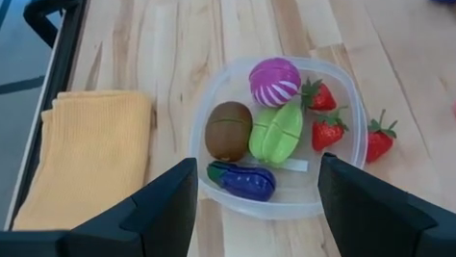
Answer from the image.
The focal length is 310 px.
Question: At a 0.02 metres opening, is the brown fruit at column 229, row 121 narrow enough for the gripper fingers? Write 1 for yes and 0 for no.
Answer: 0

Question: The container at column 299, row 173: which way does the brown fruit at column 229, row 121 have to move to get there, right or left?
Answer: right

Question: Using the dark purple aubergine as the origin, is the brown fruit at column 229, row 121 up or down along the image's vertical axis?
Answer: up

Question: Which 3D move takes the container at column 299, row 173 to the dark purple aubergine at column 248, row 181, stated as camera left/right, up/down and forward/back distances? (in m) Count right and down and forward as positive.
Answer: [-0.056, 0.002, -0.027]

